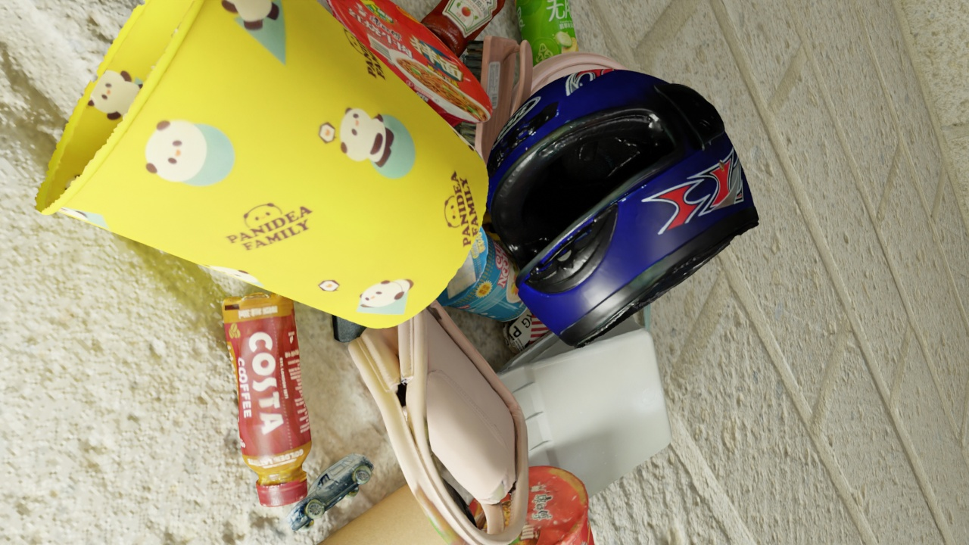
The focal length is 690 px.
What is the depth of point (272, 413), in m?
0.55
